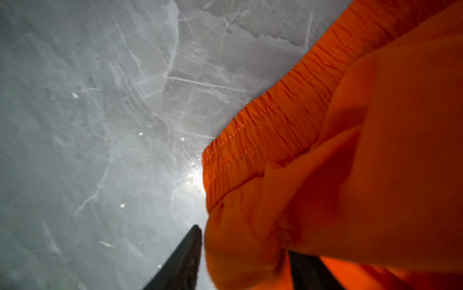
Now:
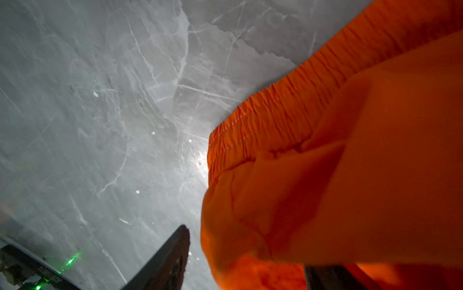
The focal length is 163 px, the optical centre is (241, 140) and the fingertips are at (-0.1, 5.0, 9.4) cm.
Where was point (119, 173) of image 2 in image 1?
[101, 185]
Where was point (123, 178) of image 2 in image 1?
[105, 191]
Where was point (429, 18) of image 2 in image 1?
out of view
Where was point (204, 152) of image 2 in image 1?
[199, 153]
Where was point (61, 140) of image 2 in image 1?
[34, 152]
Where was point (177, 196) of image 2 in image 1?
[169, 206]
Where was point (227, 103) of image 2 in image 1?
[223, 92]
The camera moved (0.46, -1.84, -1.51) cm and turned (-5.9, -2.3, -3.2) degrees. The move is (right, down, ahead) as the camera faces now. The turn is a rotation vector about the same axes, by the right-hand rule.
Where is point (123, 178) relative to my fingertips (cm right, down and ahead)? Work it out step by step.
Match in image 1: (105, 191)
Lens distortion: small, but non-square pixels can throw off triangulation
Estimated depth ~ 18.4 cm
Right of the camera ~ -13.6 cm
Down from the camera ~ 4.1 cm
From the fingertips = (right, down, depth) - fingertips = (-13.6, 4.1, 18.4) - (-0.1, 5.0, 9.4) = (-13.5, -0.9, 9.0) cm
Between the fingers? no
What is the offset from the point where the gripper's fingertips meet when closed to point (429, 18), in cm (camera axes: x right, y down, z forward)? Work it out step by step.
Match in image 1: out of view, so can't triangulate
Estimated depth ~ 8.5 cm
Right of the camera ~ 9.9 cm
Down from the camera ~ -6.0 cm
From the fingertips = (right, down, depth) - fingertips = (9.9, -6.0, 8.5) - (-0.1, 5.0, 9.4) = (10.0, -11.0, -0.9) cm
Between the fingers? no
